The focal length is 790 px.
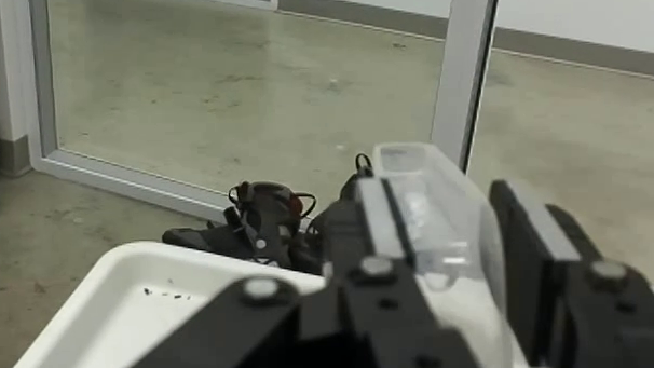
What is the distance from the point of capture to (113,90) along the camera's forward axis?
2459 millimetres

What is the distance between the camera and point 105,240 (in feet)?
5.84

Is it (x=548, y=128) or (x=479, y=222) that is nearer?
(x=479, y=222)

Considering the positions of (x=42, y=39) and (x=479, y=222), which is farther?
(x=42, y=39)

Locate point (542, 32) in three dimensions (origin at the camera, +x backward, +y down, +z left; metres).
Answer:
(-3.016, -0.575, -0.813)

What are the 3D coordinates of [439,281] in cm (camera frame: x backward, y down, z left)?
(-14.9, 1.8, -2.1)

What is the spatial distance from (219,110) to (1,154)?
664 millimetres

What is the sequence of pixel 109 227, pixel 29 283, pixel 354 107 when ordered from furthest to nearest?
pixel 354 107 → pixel 109 227 → pixel 29 283

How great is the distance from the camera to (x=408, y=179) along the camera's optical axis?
0.17 m

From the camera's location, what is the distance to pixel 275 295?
0.12m

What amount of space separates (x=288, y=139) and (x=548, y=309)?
2.13 m

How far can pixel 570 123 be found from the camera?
2602 mm

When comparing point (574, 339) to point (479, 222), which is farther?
point (479, 222)

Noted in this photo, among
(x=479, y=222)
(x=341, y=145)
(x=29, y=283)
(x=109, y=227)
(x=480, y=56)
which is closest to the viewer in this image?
(x=479, y=222)

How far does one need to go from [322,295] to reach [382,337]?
0.03m

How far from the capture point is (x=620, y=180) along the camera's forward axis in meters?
2.27

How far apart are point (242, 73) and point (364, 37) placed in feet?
1.98

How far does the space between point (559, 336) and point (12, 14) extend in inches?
76.27

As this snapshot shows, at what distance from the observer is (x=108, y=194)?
195.5 centimetres

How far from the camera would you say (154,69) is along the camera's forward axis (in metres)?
2.62

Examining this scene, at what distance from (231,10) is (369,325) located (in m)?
3.22

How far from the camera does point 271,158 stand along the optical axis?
2.15 m

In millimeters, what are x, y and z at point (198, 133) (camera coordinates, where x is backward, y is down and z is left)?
(-2253, -147, 372)
